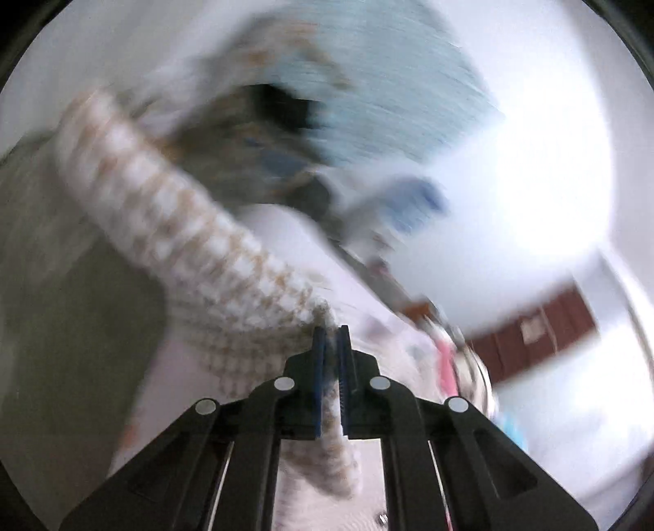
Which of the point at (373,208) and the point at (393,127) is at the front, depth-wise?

point at (393,127)

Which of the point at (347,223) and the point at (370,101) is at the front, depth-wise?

point at (370,101)

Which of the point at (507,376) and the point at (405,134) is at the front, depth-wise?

point at (405,134)

